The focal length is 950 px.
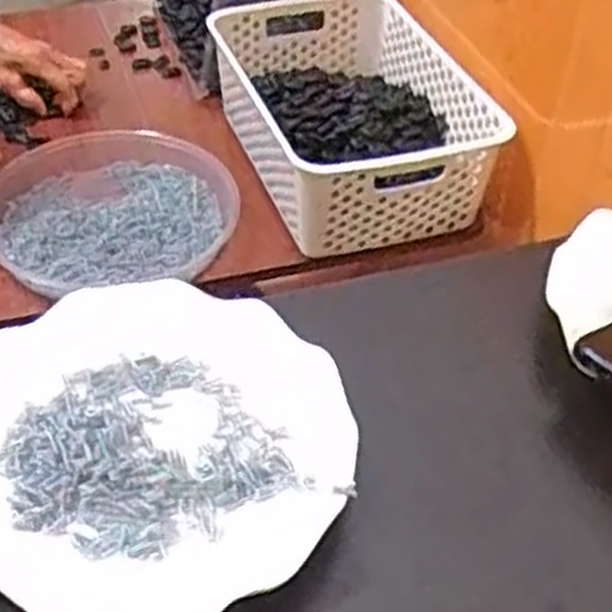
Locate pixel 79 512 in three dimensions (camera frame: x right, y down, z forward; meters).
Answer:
(-0.098, 0.089, 0.405)

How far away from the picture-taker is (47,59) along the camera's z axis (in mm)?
1027

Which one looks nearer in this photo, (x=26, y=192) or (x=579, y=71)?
(x=579, y=71)

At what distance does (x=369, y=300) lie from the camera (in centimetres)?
48.9

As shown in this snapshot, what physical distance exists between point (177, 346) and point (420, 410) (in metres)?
0.124

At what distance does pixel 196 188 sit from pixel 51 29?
0.477m

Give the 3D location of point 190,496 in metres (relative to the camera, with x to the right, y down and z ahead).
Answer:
(-0.051, 0.084, 0.414)

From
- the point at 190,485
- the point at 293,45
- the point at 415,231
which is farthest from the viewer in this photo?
the point at 293,45

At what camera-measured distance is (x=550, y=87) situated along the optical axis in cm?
82.4

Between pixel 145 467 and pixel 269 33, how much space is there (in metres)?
0.723

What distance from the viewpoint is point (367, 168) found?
0.806 meters

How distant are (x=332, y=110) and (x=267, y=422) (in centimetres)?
58.3

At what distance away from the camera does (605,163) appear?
2.513 feet

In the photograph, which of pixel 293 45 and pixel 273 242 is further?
pixel 293 45

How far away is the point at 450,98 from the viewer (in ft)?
3.138

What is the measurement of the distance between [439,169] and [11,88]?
0.552 metres

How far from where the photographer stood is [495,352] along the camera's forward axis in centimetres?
49.5

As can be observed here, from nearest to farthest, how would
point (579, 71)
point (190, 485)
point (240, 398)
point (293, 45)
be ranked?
point (190, 485) → point (240, 398) → point (579, 71) → point (293, 45)

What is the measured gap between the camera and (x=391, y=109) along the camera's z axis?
97.6cm

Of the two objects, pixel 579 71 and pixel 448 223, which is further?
pixel 448 223

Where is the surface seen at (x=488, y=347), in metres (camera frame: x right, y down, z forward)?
(0.094, 0.021, 0.496)

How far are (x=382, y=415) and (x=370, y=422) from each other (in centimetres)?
1.0

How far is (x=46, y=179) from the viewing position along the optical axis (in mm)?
962
